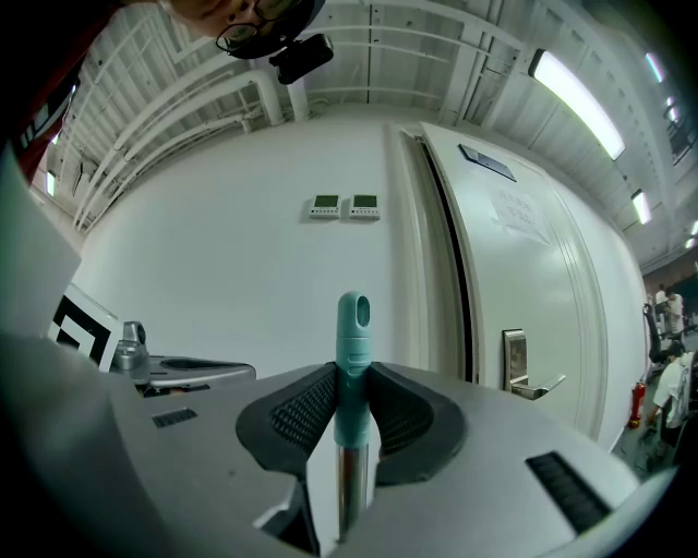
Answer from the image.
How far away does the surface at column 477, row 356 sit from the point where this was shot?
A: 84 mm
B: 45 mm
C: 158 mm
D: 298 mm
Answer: D
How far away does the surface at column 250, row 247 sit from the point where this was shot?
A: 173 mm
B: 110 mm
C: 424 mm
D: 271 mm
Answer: C
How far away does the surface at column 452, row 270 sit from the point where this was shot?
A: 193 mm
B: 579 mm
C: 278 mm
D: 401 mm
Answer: D
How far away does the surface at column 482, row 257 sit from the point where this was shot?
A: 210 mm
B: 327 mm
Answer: B
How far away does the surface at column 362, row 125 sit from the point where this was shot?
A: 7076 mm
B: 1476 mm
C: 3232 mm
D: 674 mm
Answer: D
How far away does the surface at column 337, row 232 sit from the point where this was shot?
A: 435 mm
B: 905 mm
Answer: A
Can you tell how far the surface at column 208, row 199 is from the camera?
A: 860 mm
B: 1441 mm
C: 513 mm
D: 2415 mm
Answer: C
